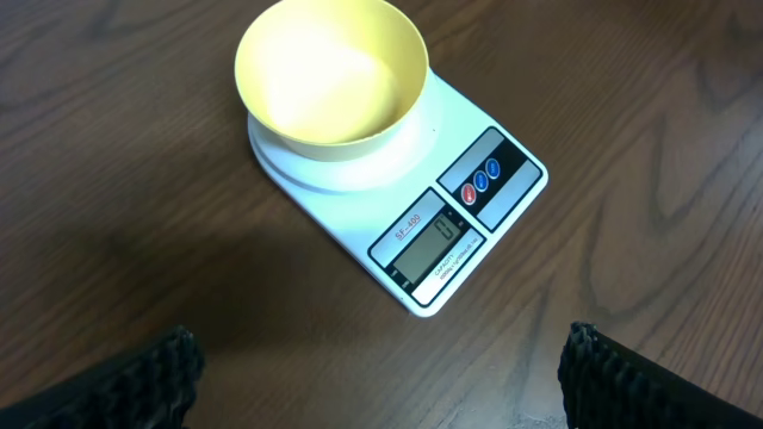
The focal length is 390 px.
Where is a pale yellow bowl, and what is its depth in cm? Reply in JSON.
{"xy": [332, 58], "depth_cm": 28.8}
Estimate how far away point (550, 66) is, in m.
0.35
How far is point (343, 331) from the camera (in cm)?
25.9
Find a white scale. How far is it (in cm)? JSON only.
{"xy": [417, 204], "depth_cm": 27.4}
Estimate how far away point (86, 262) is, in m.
0.27
